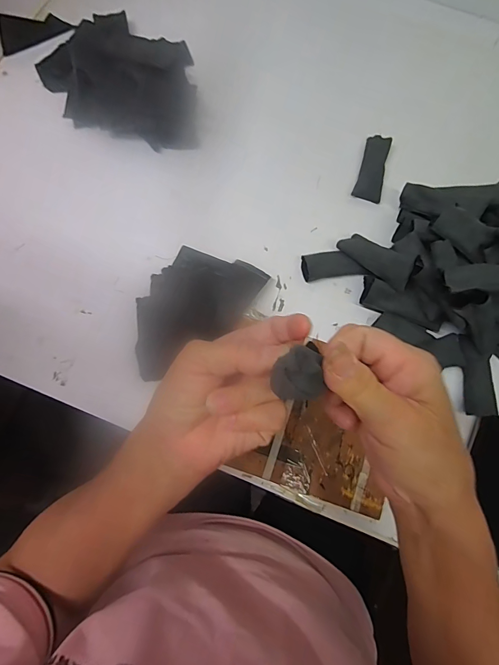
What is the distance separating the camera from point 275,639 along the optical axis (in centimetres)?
27.1

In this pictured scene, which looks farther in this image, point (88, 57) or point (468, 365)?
point (88, 57)

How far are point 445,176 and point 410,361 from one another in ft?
1.751

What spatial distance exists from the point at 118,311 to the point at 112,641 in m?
0.344

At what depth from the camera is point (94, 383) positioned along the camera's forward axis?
1.486 feet

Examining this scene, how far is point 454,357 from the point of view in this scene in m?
0.447

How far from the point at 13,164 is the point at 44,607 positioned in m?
0.568

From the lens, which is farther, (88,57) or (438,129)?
(438,129)

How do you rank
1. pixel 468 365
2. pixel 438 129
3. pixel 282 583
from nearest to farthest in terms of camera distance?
pixel 282 583 < pixel 468 365 < pixel 438 129

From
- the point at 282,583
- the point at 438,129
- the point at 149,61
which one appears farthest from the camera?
the point at 438,129

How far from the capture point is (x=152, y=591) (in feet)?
0.835

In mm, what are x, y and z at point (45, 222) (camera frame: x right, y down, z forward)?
(-286, -154, 505)

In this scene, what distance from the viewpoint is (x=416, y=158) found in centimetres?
60.2

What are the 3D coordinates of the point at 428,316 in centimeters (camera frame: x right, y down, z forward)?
(22.2, -2.0, 44.7)

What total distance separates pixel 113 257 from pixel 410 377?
1.389 feet

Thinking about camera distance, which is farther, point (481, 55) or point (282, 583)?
point (481, 55)

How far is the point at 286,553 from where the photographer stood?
0.404 meters

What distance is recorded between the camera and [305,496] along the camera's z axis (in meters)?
0.412

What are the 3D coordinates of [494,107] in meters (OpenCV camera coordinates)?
(0.424, -0.390, 0.625)

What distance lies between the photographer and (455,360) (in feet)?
1.470

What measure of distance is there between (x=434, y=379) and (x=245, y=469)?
0.278 meters

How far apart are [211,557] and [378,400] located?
273mm

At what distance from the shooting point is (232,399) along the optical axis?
20.2 cm
